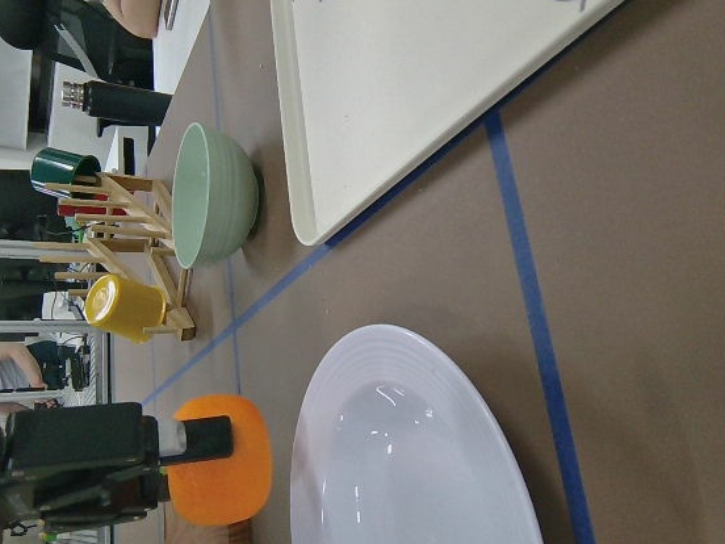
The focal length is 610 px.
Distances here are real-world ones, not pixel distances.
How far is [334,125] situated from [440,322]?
0.177m

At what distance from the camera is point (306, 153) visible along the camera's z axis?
46.1cm

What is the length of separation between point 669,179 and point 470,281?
10.9 centimetres

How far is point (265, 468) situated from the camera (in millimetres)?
339

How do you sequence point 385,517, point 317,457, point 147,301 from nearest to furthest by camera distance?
point 385,517 < point 317,457 < point 147,301

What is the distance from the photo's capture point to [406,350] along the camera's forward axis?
28.1 centimetres

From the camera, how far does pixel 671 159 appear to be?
0.681 feet

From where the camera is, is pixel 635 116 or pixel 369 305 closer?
pixel 635 116

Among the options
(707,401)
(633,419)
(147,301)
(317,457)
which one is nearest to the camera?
(707,401)

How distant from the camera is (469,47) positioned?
29.7 centimetres

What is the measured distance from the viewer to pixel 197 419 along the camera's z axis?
0.325 m

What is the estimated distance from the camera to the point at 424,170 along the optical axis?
332 mm

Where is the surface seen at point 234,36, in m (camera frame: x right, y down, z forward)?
(-0.134, -0.248, 0.640)

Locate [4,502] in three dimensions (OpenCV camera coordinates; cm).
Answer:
(-16.9, 10.9, 28.4)

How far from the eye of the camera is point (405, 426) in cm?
31.4

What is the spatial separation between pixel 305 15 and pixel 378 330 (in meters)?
0.290

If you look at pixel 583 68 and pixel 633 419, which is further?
pixel 583 68

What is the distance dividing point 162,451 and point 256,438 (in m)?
0.053

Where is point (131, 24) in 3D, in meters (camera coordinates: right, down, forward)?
(-0.591, -0.635, 1.564)

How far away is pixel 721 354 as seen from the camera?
0.623 ft

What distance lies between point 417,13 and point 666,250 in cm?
20.3

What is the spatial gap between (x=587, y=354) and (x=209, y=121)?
58.4cm

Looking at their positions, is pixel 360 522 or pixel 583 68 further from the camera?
pixel 360 522
